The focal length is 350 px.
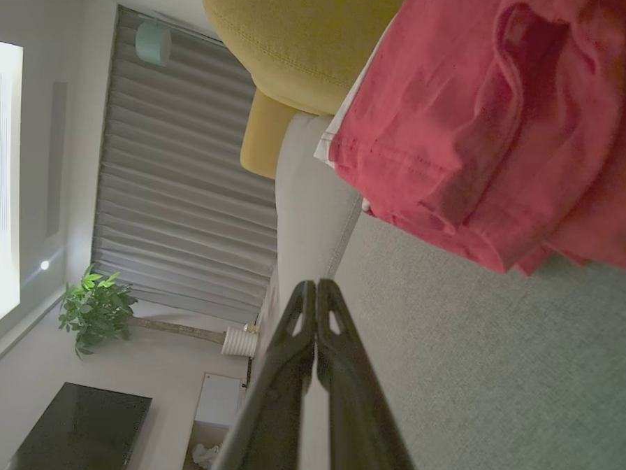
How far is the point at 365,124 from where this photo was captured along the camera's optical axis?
0.712 feet

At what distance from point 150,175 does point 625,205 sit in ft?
13.75

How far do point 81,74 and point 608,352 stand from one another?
4.35m

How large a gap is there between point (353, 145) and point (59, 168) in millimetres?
4289

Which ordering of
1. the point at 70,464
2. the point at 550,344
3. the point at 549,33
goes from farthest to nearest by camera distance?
1. the point at 70,464
2. the point at 550,344
3. the point at 549,33

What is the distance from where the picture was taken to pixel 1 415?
2.46 m

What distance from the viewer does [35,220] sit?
3364mm

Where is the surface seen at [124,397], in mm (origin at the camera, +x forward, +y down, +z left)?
(2812, 1390, 1614)

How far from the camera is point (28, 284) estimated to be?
3.47 meters

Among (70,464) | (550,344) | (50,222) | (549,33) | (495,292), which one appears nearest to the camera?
(549,33)

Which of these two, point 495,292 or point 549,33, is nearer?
point 549,33

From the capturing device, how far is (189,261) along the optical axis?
4.17 metres

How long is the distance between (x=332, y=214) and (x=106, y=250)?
13.700 ft

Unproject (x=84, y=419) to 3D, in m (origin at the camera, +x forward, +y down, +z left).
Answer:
(2.533, 1.443, 1.788)

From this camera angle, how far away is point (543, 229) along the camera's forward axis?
0.387 ft

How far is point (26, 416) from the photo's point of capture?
251.6 cm

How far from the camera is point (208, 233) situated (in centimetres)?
408.0

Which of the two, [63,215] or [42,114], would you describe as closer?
[42,114]

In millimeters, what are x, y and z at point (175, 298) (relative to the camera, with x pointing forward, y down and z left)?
(4331, 818, 1752)

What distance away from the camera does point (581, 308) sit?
13.9 centimetres

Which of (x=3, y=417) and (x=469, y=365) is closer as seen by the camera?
(x=469, y=365)

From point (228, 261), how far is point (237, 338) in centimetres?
97.3

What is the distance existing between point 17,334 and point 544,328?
4346 mm
